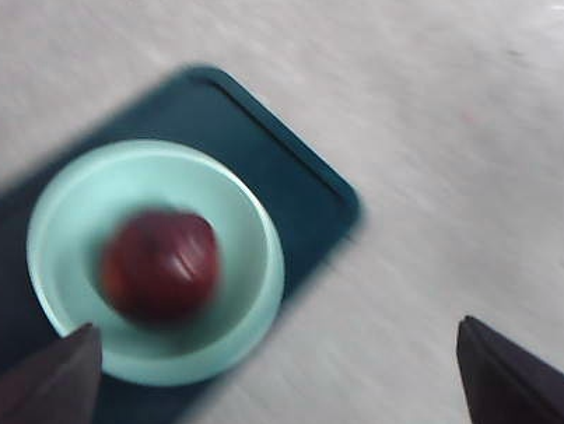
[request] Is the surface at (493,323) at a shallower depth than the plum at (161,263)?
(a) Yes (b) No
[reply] (b)
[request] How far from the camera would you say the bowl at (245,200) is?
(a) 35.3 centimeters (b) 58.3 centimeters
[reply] (a)
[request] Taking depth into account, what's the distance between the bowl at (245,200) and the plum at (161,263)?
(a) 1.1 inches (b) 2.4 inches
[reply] (b)
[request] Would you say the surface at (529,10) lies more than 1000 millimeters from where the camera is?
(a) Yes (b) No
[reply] (b)
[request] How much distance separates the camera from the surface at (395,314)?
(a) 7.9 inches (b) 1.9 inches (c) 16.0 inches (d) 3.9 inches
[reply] (c)
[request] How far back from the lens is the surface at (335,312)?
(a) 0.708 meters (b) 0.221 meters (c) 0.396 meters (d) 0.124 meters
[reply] (c)
